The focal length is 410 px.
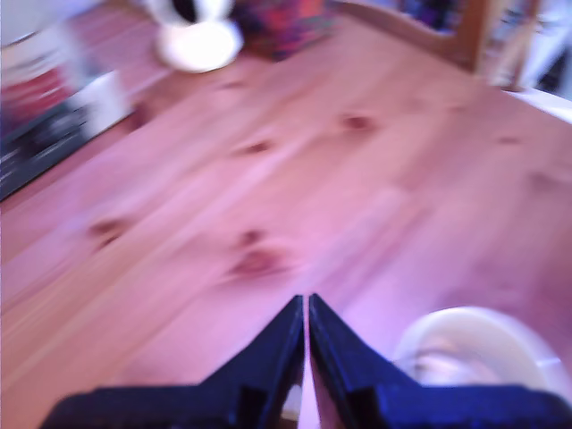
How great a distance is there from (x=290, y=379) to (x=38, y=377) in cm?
26.6

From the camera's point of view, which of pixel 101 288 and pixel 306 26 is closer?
pixel 101 288

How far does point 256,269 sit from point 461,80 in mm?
333

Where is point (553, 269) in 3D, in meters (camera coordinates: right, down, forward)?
(0.221, 0.045, 0.335)

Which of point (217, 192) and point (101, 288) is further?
point (217, 192)

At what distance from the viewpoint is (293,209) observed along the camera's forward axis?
370 mm

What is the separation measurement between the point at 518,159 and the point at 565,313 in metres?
0.160

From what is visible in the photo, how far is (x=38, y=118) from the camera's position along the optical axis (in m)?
0.355

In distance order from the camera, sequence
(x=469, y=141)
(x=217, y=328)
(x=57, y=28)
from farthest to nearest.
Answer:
(x=469, y=141) → (x=57, y=28) → (x=217, y=328)

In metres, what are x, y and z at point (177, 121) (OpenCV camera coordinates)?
(-0.114, -0.100, 0.434)

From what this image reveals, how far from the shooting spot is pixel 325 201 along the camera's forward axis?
1.232 ft

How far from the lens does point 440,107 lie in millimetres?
447

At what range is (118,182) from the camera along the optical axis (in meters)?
0.387

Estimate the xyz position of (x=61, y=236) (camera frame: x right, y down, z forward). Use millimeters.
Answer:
(-193, 19, 353)

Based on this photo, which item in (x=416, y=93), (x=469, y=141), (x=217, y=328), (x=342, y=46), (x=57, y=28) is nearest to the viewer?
(x=217, y=328)

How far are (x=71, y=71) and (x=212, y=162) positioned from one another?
146 mm

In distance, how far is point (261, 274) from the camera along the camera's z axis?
1.091 ft

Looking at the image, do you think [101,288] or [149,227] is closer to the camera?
[101,288]

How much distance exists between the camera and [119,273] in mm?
333

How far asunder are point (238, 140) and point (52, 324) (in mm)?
232

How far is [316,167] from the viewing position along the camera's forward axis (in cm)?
39.9

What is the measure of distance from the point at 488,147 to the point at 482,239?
0.113 meters

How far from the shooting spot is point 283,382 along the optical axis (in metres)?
0.092
